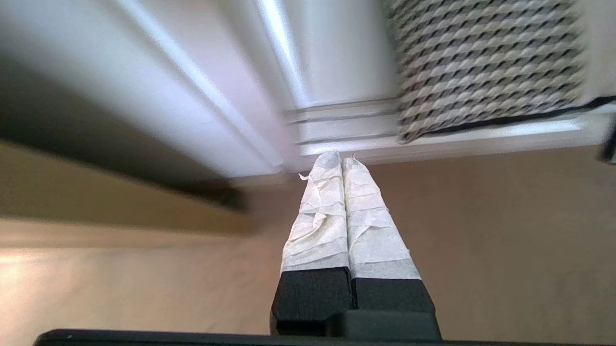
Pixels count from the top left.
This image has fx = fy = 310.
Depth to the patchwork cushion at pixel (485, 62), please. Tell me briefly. The range from the camera to the patchwork cushion at pixel (485, 62) is 42.0 cm.
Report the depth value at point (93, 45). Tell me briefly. In this image, the depth of point (93, 45) is roughly 18.8 cm.
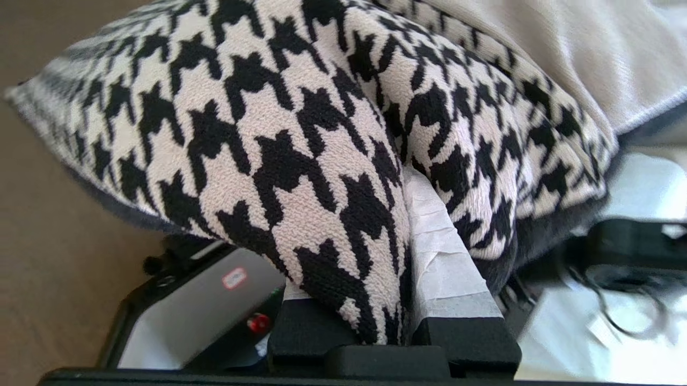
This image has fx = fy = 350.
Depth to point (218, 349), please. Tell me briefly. The range from the camera to point (218, 349) is 49.0 cm.
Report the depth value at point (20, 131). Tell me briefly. In this image, the depth of point (20, 131) is roughly 52.7 cm.
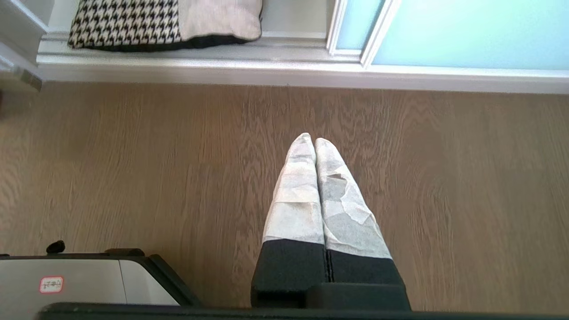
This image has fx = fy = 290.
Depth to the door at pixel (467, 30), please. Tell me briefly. The range from the camera to the door at pixel (467, 30) is 56.5 cm.
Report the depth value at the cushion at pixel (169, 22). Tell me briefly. In this image, the depth of the cushion at pixel (169, 22) is roughly 60.3 cm.
